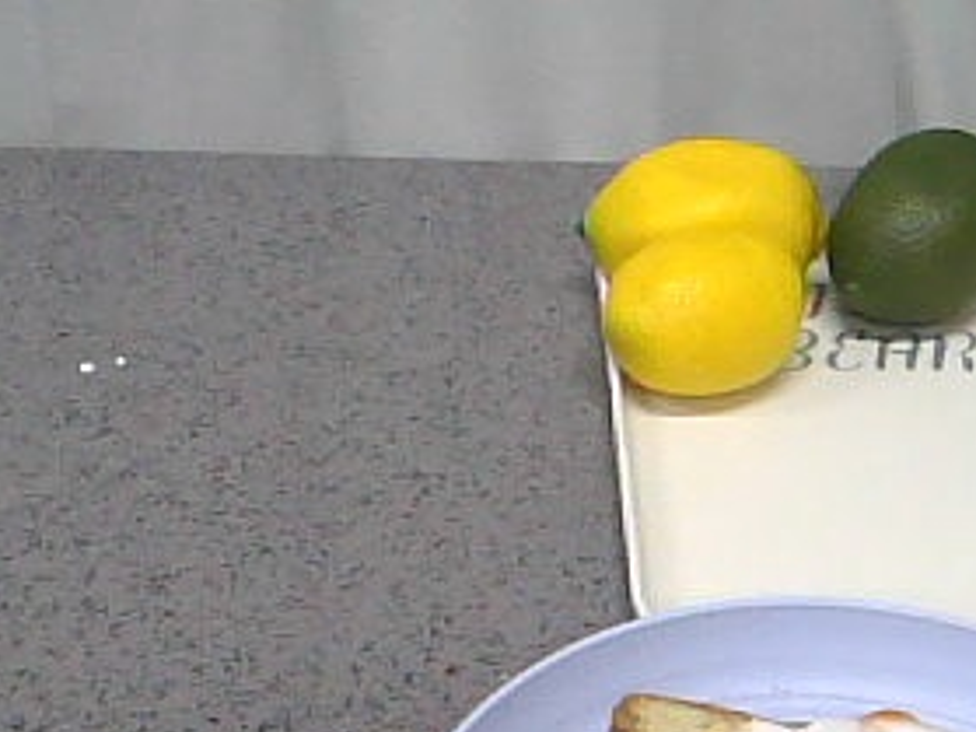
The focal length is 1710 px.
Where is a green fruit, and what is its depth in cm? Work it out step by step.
Position in the image: (928, 222)
Edge pixels: (925, 131), (925, 323)
Size in pixels = 323 - 131 = 192 px
Real size ≈ 7.0 cm
Depth = focal length × real size / size in pixels = 1710 × 7.0 / 192 = 62.3 cm
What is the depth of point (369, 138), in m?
0.76
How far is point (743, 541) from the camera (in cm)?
54.4
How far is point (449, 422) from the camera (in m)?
0.60
